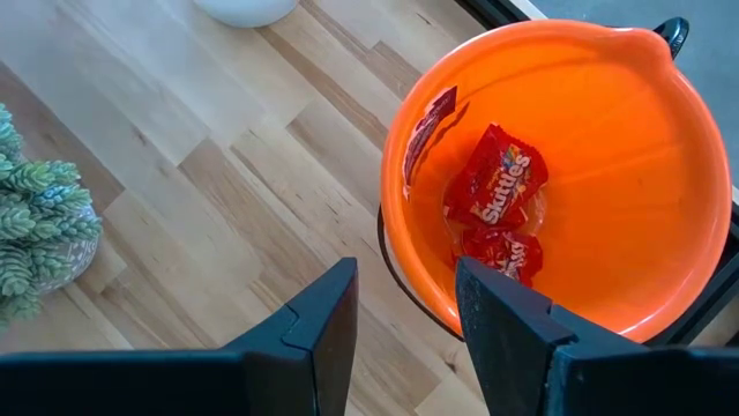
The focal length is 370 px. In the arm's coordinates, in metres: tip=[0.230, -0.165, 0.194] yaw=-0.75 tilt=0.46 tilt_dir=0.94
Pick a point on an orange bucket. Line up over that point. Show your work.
Orange bucket: pixel (647, 150)
Where the gripper would land: (407, 261)
Offset right in the picture ≈ 0.136 m
Offset up in the picture ≈ 0.061 m
Picture right, in the arm's axes = (cos(yaw), sin(yaw)) = (cos(-0.75), sin(-0.75)) = (0.732, -0.682)
Picture up, in the arm's axes = (-sin(yaw), cos(yaw)) = (0.682, 0.732)
Move = offset right × picture right + offset up × picture up = 0.136 × (0.732, -0.682) + 0.061 × (0.682, 0.732) = (0.141, -0.048) m
Goal = tip + move = (0.230, -0.165) + (0.141, -0.048) = (0.371, -0.213) m
Length of the move = √(0.141² + (-0.048)²) = 0.149 m
Lined up before the move (within 0.02 m)? 0.149 ≥ 0.02, so no
